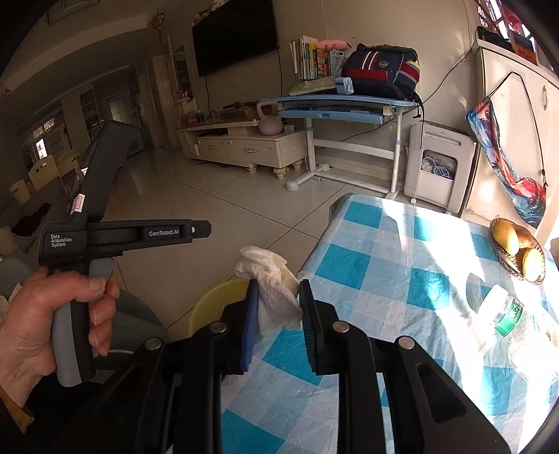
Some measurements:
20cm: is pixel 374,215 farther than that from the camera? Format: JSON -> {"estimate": true}
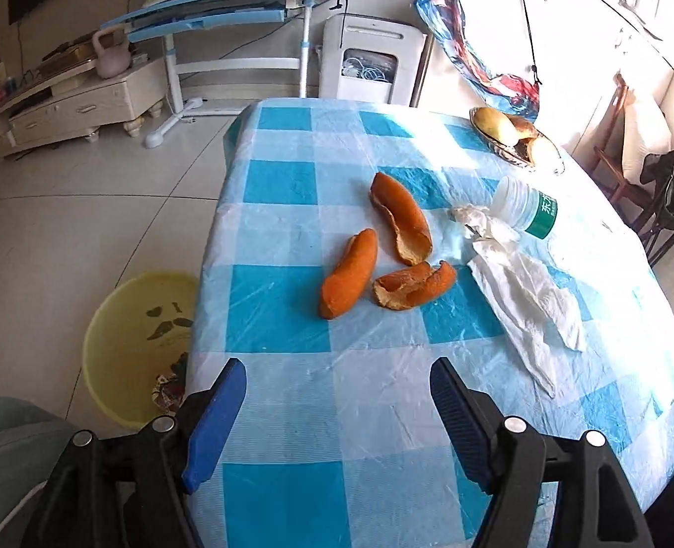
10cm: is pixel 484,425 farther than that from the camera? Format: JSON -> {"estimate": false}
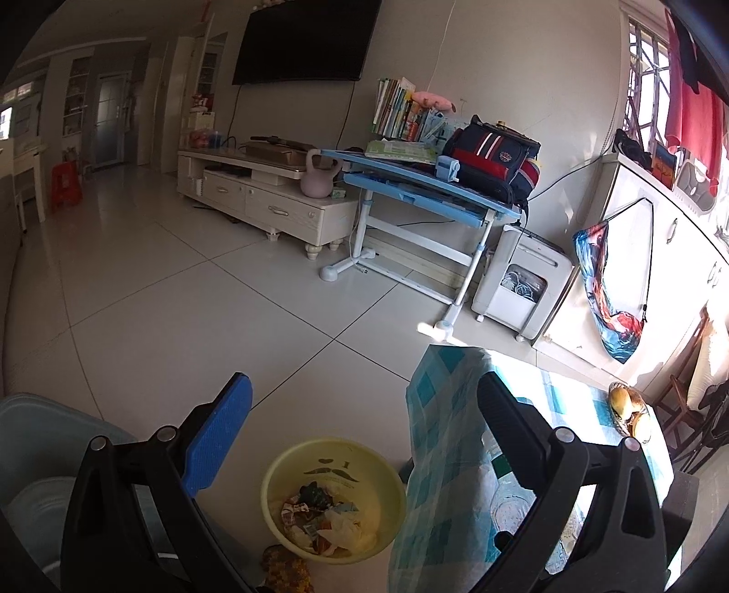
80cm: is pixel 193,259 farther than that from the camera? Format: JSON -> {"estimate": true}
